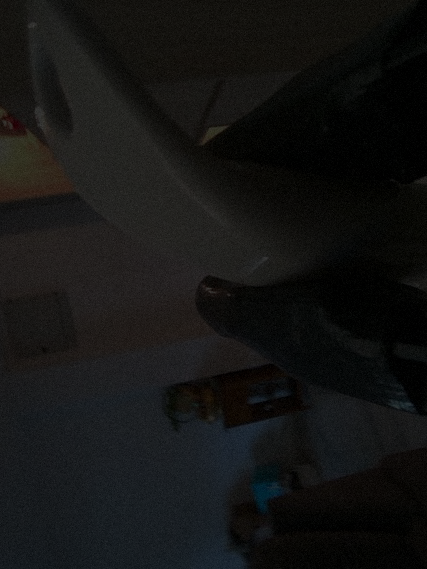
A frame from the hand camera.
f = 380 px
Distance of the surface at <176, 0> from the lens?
I'd say 76.7 cm.
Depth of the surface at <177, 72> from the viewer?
78.9 cm.
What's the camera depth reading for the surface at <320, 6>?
Close to 82.4 cm.
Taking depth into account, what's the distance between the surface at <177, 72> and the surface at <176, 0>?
roughly 13.6 cm
